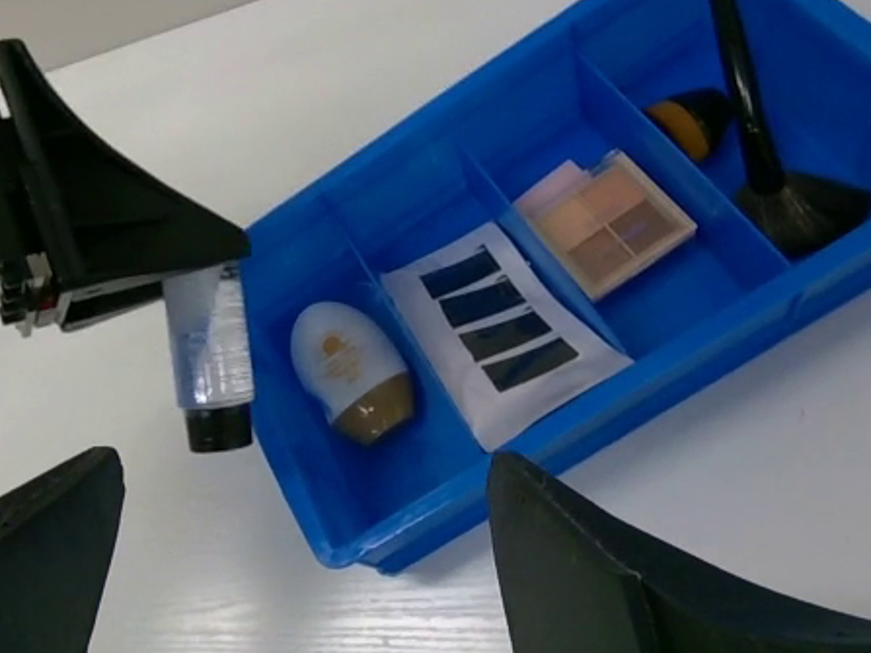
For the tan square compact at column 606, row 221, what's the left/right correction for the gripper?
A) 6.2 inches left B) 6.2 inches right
B

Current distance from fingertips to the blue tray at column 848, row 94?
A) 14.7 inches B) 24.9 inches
A

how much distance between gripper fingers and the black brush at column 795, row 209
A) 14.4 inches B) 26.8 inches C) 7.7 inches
A

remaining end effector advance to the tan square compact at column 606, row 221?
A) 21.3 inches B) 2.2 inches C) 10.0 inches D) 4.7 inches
C

